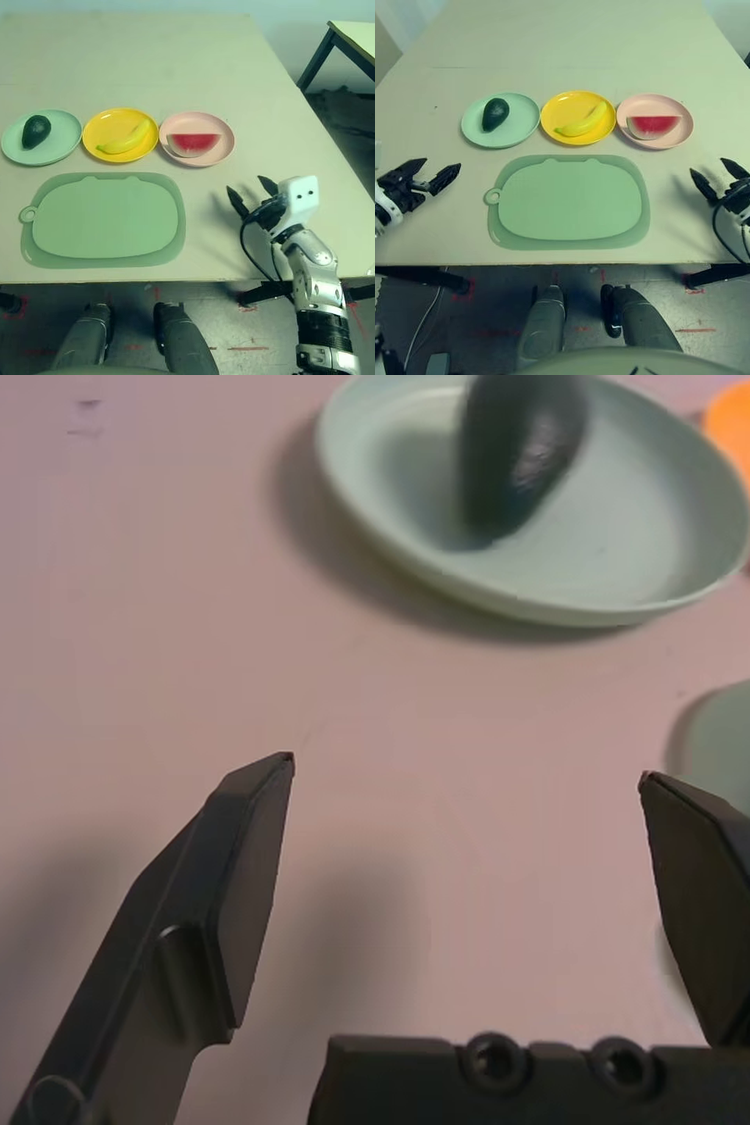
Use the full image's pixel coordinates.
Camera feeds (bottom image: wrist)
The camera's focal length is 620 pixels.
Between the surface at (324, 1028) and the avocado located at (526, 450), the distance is 0.22 meters.
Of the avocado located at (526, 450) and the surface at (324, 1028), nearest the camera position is the surface at (324, 1028).
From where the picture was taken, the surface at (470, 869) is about 0.19 meters away.
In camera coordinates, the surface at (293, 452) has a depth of 0.31 meters.
